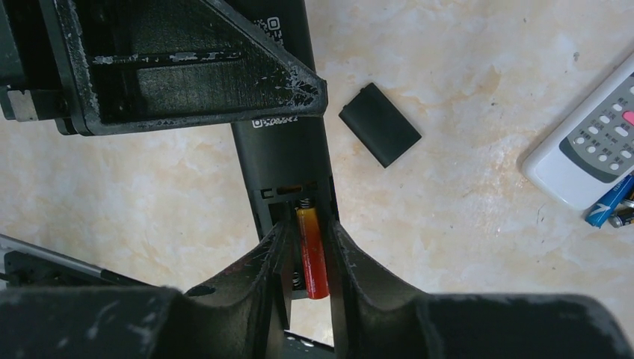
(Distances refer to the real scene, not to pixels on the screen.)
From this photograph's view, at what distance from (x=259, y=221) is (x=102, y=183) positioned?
1.026ft

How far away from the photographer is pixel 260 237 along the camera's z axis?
0.15 metres

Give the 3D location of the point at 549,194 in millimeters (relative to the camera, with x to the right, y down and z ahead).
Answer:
(175, 9, 240)

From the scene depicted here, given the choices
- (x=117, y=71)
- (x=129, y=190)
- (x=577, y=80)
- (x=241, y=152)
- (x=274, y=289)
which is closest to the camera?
(x=274, y=289)

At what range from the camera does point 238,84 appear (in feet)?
0.39

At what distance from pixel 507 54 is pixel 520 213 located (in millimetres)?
125

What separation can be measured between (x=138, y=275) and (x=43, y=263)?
0.460ft

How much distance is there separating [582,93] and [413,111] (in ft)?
0.39

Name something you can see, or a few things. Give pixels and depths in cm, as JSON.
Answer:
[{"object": "black remote", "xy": [280, 157], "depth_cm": 13.7}, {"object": "orange-red battery", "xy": [312, 258], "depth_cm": 14.9}, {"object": "table", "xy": [463, 247], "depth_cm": 27.8}]

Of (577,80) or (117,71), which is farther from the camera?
(577,80)

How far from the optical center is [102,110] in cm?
10.6

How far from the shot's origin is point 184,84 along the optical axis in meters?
0.12

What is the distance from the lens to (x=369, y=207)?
0.960 ft

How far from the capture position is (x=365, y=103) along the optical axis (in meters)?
0.27

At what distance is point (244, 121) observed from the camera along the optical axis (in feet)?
0.43

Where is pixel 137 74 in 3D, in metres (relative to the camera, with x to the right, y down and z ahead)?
(-0.064, -0.038, 0.114)

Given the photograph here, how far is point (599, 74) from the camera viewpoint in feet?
0.75

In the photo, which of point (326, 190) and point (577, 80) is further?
point (577, 80)
